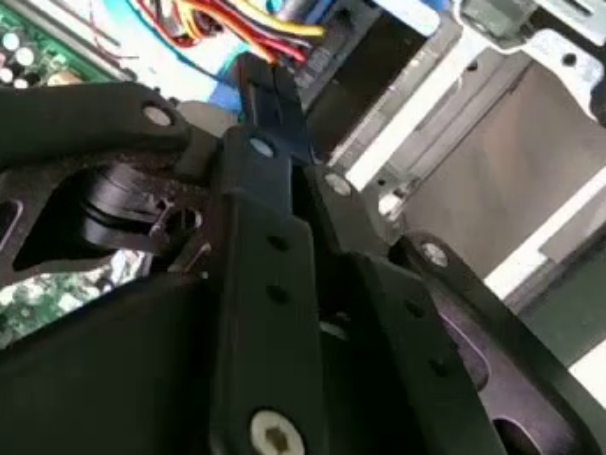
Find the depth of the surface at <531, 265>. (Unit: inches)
It's about 6.8 inches away.
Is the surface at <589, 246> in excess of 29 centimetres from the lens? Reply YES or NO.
NO.
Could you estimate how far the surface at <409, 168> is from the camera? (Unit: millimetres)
I'd say 344 millimetres.
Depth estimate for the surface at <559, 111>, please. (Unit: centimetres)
Approximately 24.3 centimetres.
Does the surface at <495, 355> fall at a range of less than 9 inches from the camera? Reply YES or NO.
YES.
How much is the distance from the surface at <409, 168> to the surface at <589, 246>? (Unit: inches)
They're about 7.2 inches apart.
